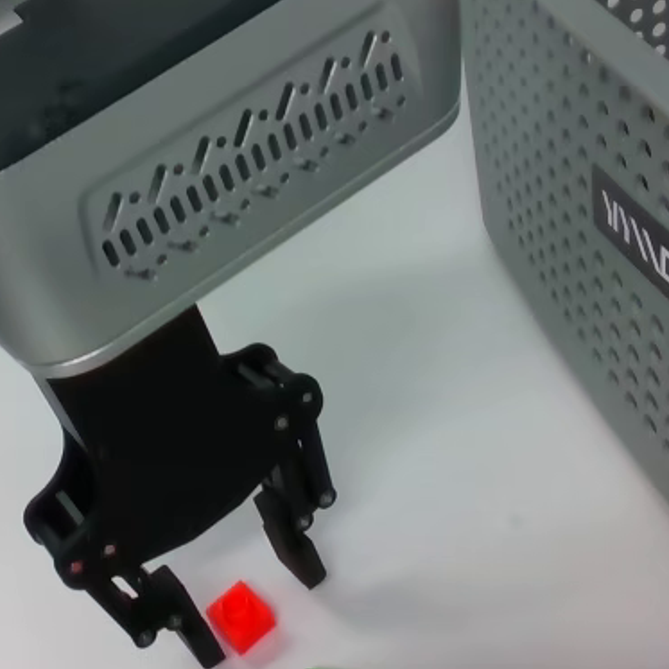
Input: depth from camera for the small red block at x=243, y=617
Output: 341 millimetres
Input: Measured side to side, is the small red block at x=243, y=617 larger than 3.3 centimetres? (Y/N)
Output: N
